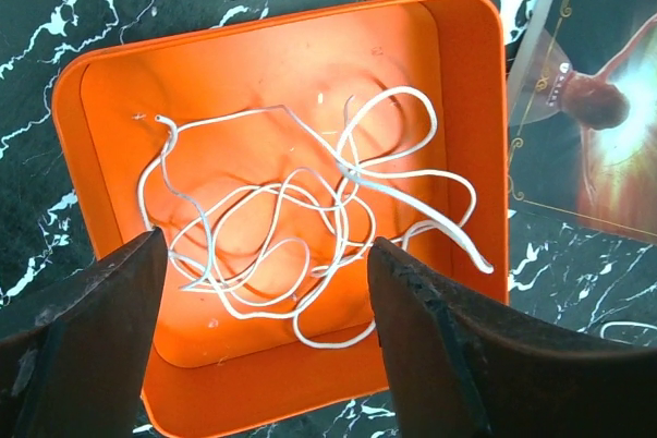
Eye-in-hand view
Question: Would pushing the book toward the gripper mean moving it rightward in the camera's view? Return JSON.
Answer: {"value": "no"}

Question: Counting everything to the gripper's left as seen by the camera, is the book one of the things counted? Return JSON.
Answer: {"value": "no"}

